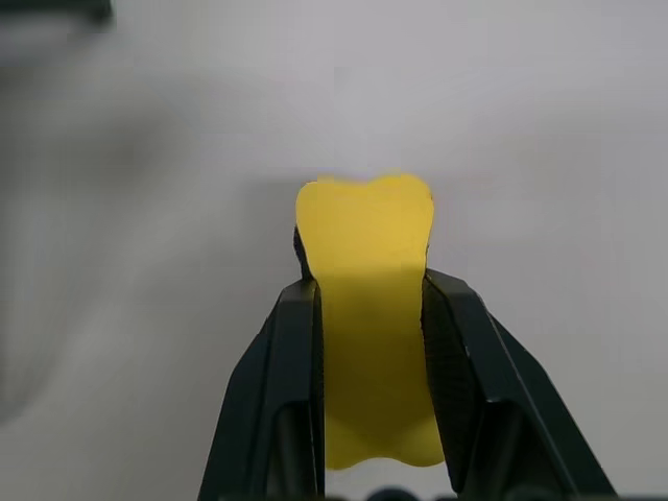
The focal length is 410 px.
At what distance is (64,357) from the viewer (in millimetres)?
120

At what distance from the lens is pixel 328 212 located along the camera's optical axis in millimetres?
94

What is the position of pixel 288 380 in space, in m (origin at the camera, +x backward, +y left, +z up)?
(-0.064, 0.006, -0.020)

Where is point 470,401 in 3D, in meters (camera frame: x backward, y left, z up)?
(-0.065, -0.022, -0.024)

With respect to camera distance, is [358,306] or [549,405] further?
[358,306]

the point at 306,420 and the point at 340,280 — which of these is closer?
the point at 306,420

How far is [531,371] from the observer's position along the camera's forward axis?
0.213ft

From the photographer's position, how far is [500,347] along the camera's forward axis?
0.067 m

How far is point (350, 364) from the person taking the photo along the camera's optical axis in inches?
3.43

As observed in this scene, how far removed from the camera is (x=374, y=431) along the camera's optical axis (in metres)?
0.084

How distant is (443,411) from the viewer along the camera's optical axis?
7.7cm

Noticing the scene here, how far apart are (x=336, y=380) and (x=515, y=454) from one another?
36 mm

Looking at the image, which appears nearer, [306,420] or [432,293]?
[306,420]

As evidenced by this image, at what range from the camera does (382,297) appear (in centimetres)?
9.1

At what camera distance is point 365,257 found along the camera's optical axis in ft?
0.305

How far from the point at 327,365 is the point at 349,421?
0.012 metres

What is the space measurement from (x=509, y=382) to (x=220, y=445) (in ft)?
0.145

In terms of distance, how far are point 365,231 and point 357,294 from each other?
0.015 meters

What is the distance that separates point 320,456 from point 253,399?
1.7 cm

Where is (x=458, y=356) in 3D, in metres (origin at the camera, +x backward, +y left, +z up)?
(-0.069, -0.022, -0.018)
